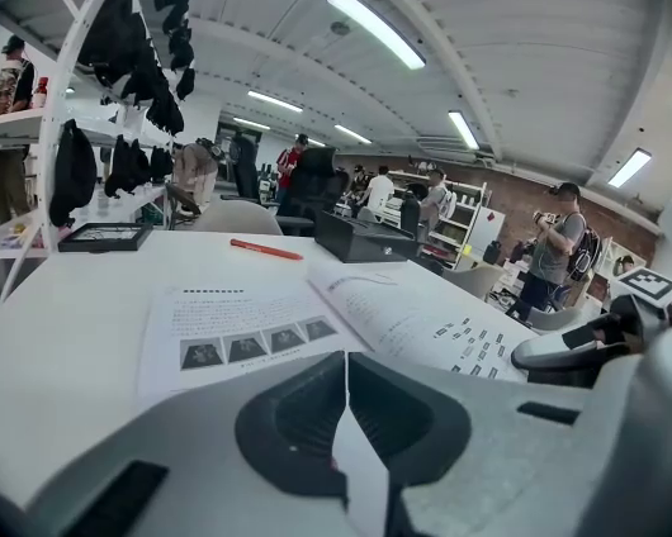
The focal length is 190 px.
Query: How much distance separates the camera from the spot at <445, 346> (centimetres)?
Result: It's roughly 14.7cm from the lens.
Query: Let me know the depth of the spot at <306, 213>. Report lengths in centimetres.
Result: Around 113.1cm.
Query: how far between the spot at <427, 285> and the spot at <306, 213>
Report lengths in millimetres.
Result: Straight line: 908mm.
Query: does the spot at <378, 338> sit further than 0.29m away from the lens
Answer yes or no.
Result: No
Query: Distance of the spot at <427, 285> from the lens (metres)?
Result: Estimated at 0.399m.
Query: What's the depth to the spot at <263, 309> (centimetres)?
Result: 18.2cm.
